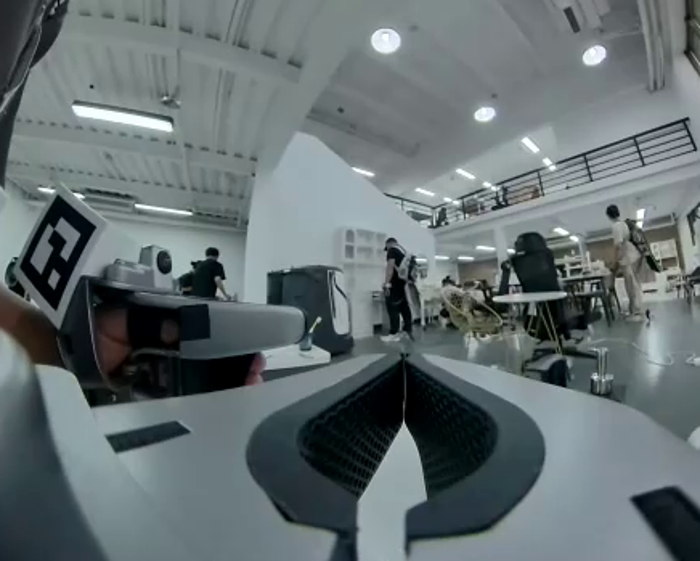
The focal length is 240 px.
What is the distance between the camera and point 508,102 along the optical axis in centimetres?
424.8

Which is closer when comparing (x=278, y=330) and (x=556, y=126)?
(x=278, y=330)

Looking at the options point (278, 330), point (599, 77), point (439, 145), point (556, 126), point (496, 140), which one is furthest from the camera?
point (439, 145)

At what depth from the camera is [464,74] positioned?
379.6cm

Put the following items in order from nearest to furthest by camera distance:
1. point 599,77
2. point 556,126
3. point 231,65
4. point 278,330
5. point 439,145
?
point 278,330
point 231,65
point 599,77
point 556,126
point 439,145

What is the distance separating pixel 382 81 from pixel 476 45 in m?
2.27

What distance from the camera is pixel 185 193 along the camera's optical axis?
13.531 ft

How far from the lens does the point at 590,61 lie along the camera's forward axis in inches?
74.08

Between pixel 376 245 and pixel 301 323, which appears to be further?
pixel 376 245

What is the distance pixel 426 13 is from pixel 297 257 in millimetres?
4852

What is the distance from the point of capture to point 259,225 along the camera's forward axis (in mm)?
2984

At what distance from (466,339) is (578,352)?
1.85 meters

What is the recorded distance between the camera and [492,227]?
5.43 metres

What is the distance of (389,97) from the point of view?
4974 mm

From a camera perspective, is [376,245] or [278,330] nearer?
[278,330]

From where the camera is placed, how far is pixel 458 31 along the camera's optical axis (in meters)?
2.78

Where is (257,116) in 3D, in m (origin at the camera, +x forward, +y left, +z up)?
(2.253, 1.077, 1.678)

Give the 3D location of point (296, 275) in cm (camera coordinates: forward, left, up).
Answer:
(285.2, 61.5, 4.8)

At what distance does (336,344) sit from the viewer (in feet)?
9.56

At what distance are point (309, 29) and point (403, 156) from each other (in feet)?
23.90

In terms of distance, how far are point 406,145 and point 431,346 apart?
659.3 cm

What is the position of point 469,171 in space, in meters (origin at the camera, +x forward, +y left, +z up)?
(6.595, -3.763, 3.475)

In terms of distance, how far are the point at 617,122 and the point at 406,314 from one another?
6.13 meters
